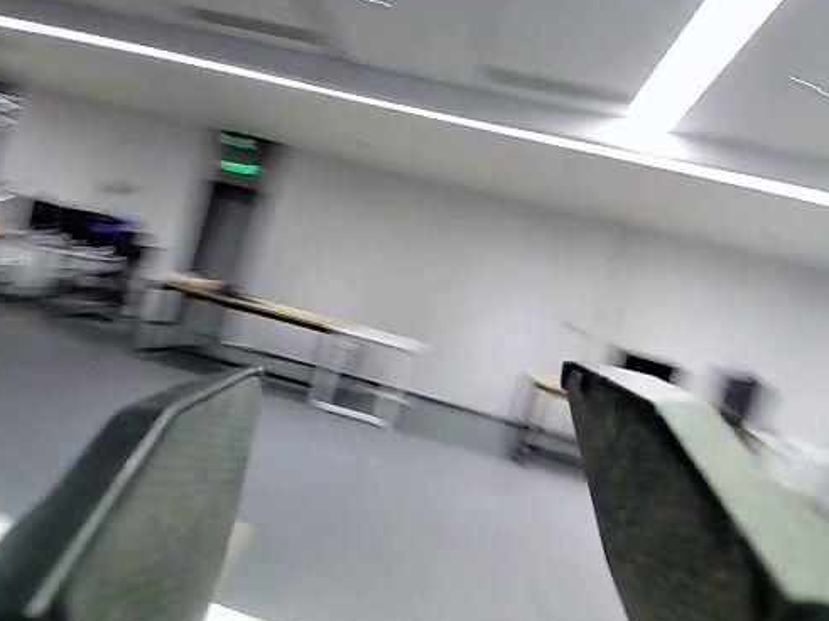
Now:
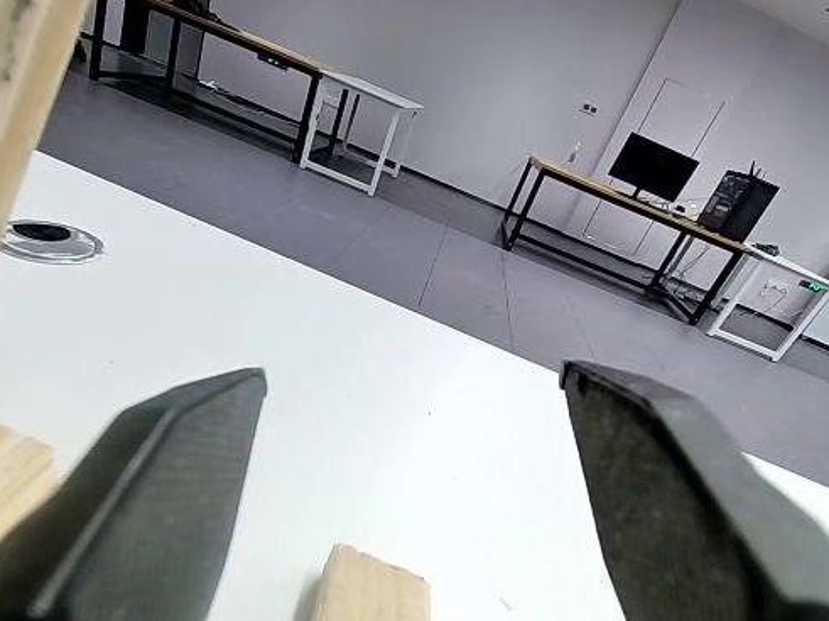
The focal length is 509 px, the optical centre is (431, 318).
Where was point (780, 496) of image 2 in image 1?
on the gripper
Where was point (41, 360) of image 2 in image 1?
out of view
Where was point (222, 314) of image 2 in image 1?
out of view
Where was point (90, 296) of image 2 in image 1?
out of view
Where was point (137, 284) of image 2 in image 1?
out of view
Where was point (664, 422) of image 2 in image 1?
on the gripper
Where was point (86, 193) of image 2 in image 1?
hidden
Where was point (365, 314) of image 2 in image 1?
out of view
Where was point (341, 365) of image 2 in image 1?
out of view
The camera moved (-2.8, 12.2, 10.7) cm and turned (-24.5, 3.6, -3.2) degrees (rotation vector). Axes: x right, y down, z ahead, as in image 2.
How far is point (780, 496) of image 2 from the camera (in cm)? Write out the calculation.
In image 1: it moves with the camera, so can't triangulate
Depth by eye ≈ 6.0 cm
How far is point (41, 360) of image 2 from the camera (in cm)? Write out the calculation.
In image 1: out of view, so can't triangulate
Depth by eye ≈ 22.3 cm
